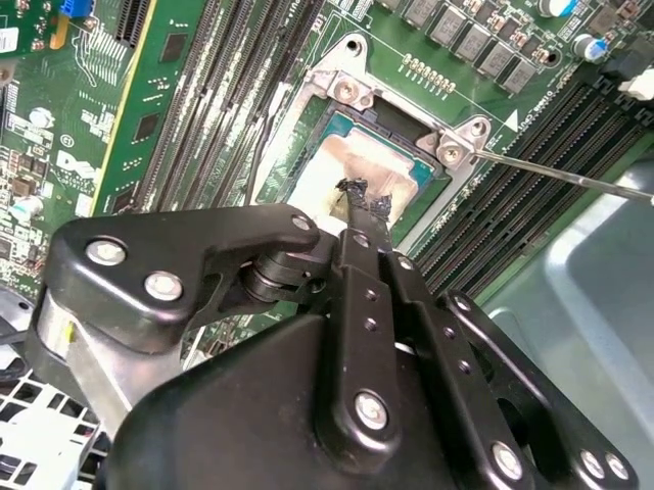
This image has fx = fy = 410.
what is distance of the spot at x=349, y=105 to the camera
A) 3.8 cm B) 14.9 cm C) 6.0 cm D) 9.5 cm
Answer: B
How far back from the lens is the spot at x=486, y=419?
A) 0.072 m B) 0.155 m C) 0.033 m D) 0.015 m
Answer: A
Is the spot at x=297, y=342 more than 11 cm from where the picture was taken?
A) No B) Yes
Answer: A
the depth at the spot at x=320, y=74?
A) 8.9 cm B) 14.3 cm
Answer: B
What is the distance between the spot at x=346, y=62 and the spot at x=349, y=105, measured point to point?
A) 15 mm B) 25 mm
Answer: A
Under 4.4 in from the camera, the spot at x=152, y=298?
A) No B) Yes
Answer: B
